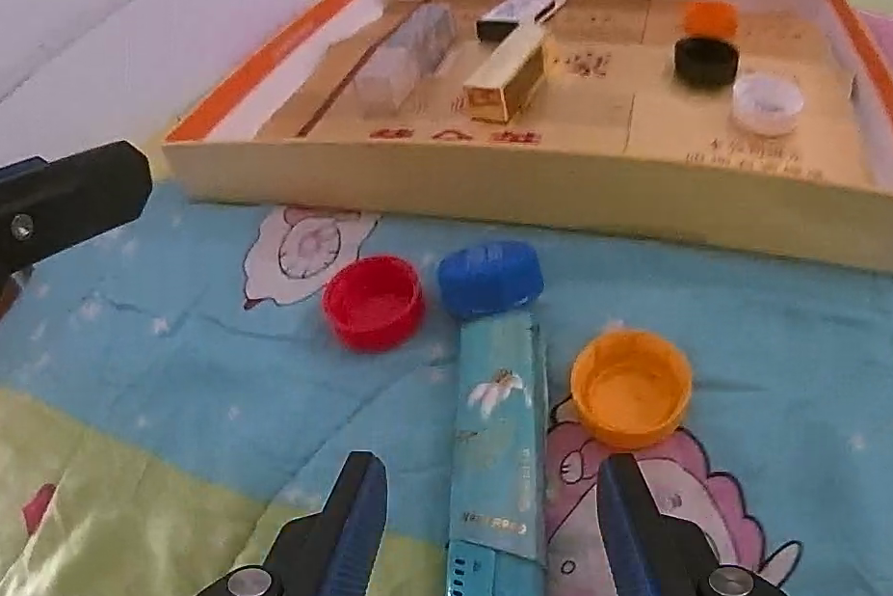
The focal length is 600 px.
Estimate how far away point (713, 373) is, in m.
0.156
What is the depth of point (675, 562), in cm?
8.3
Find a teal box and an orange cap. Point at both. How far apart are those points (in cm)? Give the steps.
Teal box: at (504, 394), depth ≈ 14.8 cm
Orange cap: at (632, 382), depth ≈ 15.1 cm
Difference across the image ≈ 3.3 cm
Depth difference = 15.1 − 14.8 = 0.3 cm
Total distance = √(difference across the image² + depth difference²) = √(3.3² + 0.3²) = 3.3 cm
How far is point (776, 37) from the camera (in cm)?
27.4
